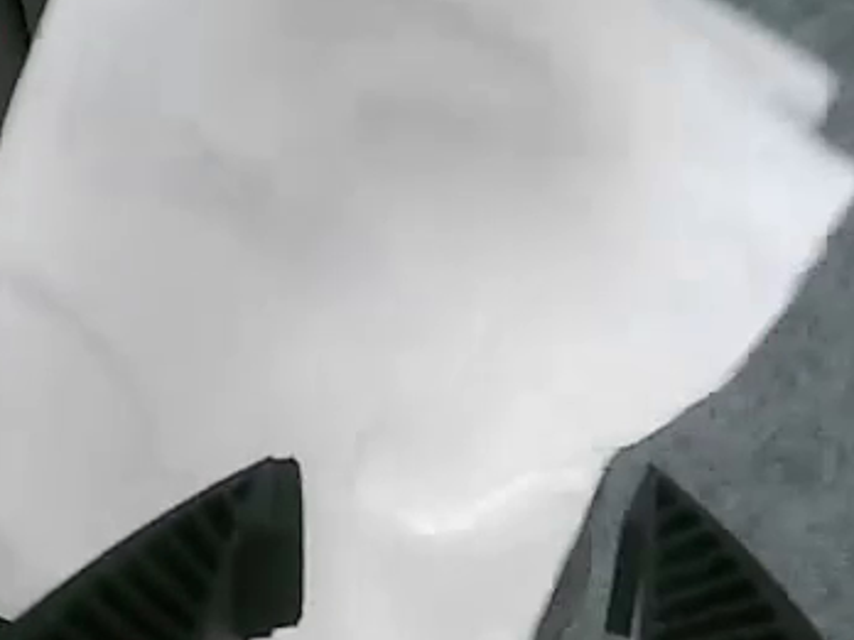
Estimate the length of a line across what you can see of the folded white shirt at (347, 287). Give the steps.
Real size ≈ 12.9 cm
Endpoints: (12, 107), (632, 441)
Size in the image = √((632 − 12)² + (441 − 107)²) = 704 px
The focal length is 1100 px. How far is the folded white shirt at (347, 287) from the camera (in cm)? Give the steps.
Depth = focal length × real size / size in the image = 1100 × 12.9 / 704 = 20.2 cm
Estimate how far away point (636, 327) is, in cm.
20.9
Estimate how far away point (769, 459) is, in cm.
27.9
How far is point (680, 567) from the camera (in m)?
0.110
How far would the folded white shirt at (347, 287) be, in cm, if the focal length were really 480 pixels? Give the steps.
Depth = focal length × real size / size in the image = 480 × 12.9 / 704 = 8.8 cm
